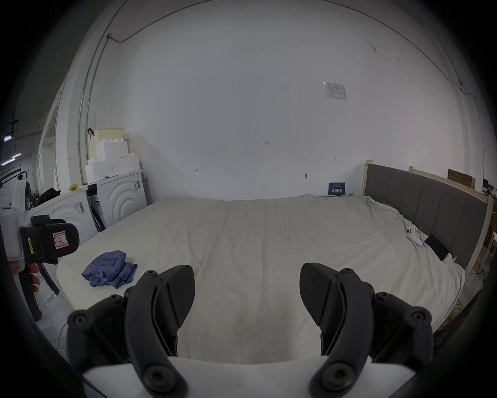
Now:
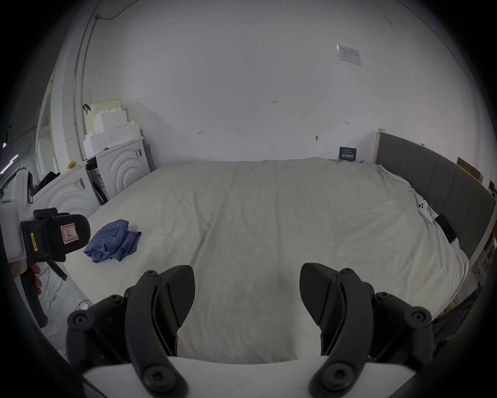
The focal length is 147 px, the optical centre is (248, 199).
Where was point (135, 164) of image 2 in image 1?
[133, 196]
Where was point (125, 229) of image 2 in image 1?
[122, 260]
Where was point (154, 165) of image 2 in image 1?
[151, 198]
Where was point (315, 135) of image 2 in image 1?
[304, 173]
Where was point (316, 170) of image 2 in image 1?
[305, 208]
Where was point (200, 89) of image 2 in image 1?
[197, 128]
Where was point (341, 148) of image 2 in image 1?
[330, 184]
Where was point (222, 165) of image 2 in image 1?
[216, 204]
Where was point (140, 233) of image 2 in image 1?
[136, 265]
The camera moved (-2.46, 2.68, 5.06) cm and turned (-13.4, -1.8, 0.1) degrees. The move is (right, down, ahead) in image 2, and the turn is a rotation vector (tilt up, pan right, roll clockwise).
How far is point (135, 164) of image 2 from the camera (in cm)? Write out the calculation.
In image 1: (133, 196)
Lens distortion: too large to triangulate
Depth ≈ 105.8 cm
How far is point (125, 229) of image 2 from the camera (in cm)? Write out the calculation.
In image 1: (122, 260)
Lens distortion: too large to triangulate
Depth ≈ 39.9 cm
